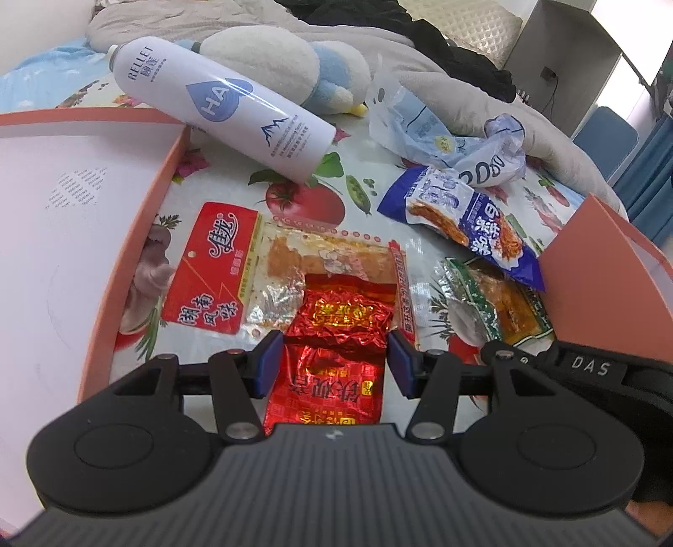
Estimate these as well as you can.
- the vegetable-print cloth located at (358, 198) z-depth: 28.4cm
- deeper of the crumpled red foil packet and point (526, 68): point (526, 68)
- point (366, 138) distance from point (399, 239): 17.3cm
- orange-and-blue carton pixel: not in this picture
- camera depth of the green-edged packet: 24.3cm
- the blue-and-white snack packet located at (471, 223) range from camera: 28.2cm
